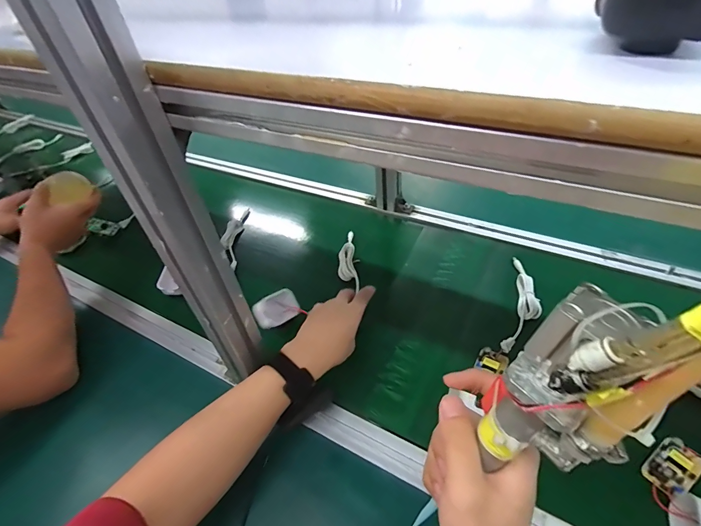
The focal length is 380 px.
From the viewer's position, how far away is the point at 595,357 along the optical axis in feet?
0.46

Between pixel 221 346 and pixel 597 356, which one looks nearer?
pixel 597 356

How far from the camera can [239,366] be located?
435mm

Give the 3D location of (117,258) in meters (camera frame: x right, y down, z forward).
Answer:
(-0.526, -0.010, 0.847)

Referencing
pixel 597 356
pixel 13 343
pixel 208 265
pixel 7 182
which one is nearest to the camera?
pixel 597 356

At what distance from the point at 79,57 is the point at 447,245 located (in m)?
0.61

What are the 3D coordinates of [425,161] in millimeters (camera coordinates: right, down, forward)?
(38, -52, 193)

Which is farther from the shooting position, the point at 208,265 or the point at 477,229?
the point at 477,229

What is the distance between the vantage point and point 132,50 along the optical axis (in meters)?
0.24

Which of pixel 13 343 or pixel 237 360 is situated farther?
pixel 13 343

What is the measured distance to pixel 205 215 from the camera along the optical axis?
0.33m

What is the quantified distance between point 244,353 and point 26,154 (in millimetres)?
1334

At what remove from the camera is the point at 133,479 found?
347mm

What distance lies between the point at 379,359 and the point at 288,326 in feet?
0.48

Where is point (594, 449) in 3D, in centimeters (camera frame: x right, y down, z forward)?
(12.1, 9.2, 18.5)

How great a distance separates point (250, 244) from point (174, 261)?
405 millimetres

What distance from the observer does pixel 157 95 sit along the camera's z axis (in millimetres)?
261

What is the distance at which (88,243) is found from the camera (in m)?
0.81

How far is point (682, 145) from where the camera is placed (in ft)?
0.45

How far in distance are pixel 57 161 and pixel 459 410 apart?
1.41 meters

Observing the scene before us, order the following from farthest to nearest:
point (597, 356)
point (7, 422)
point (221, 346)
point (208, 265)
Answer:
point (7, 422), point (221, 346), point (208, 265), point (597, 356)

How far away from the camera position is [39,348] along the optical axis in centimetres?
50.6

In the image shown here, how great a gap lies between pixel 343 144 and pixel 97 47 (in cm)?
15.6
